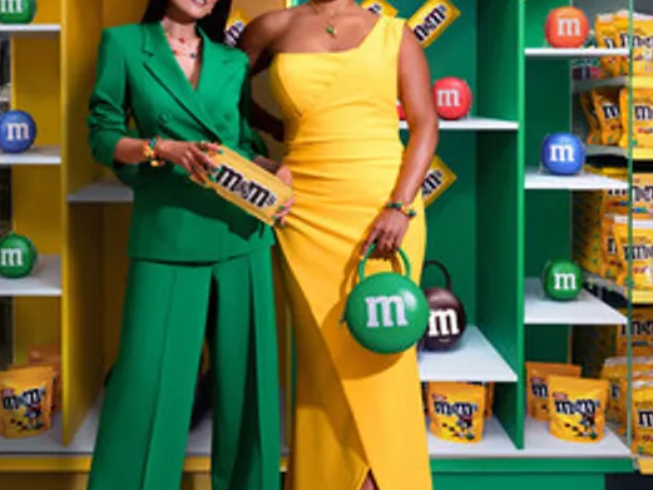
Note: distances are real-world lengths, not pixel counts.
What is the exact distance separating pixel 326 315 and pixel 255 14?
1487 millimetres

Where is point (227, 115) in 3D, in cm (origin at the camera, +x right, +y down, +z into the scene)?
(-28, -36, 290)

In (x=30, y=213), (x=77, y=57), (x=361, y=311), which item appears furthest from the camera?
(x=30, y=213)

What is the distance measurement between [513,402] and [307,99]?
1444mm

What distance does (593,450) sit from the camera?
3648 millimetres

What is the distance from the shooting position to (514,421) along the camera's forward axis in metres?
3.68

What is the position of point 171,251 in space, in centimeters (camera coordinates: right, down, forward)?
(-42, 2, 282)

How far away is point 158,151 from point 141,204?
241 mm

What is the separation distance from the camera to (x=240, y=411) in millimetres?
2979

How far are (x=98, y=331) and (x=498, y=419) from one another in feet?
5.03

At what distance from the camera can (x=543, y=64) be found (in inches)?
162

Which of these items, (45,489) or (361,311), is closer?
(361,311)

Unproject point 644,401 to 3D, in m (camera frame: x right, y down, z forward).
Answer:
(1.13, 0.55, 3.70)

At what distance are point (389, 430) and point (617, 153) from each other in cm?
145

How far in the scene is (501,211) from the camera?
12.0ft

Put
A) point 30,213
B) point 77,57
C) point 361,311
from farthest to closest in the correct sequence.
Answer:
point 30,213
point 77,57
point 361,311

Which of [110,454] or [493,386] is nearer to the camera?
[110,454]

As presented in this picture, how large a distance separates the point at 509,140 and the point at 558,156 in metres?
0.18

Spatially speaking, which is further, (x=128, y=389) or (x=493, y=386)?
(x=493, y=386)

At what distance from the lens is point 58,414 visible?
13.1 ft

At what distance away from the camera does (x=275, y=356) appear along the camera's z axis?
9.80 feet

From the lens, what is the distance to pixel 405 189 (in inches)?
113

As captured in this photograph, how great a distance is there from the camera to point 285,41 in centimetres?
298
